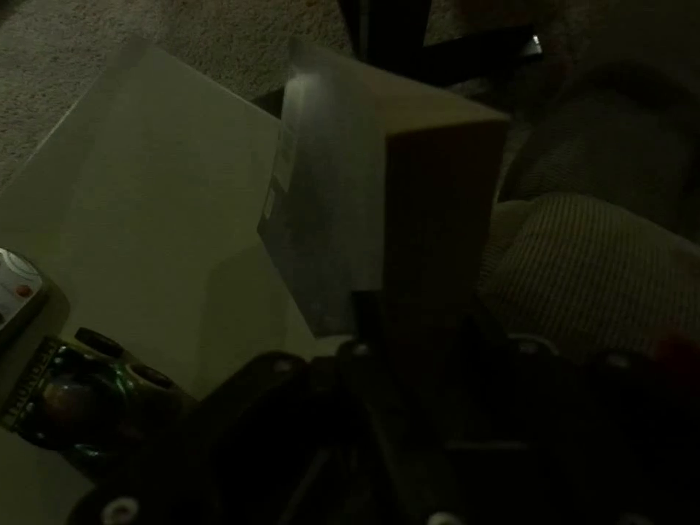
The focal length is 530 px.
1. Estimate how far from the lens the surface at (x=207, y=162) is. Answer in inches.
About 13.5 inches.
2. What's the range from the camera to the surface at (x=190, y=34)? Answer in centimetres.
About 119.0 centimetres.
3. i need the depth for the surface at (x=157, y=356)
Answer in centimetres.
About 31.1 centimetres.
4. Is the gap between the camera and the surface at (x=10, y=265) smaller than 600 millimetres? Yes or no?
Yes.
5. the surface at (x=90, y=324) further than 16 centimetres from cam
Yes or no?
Yes.
